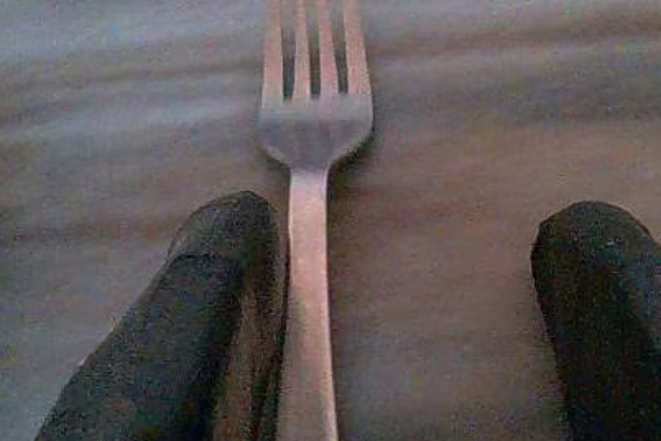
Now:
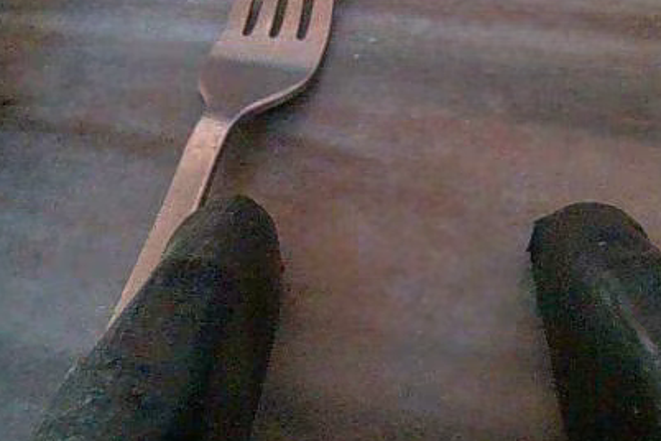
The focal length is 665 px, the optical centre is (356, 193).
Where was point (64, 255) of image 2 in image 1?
[76, 349]
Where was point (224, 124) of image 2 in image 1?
moved
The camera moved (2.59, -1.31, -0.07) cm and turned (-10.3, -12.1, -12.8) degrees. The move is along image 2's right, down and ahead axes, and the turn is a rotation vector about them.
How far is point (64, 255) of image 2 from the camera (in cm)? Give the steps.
Match in image 1: (76, 349)
Lens distortion: small
Without the rotation = (76, 349) rotated by (10.3, 12.1, 12.8) degrees = (220, 176)
Disparity in x = 220 - 64 = 156 px
Pixels from centre = 220 - 356 = -136 px
Depth = (focal length * move right - pixels from centre * move ahead) / disparity = (665 * 2.59 - (-136) * (-0.07)) / 156 = (1722.35 - 9.52) / 156 = 1712.83 / 156 = 11.0 cm
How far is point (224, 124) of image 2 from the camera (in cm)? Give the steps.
Match in image 1: it moved, so can't triangulate
Estimated depth: about 11.7 cm
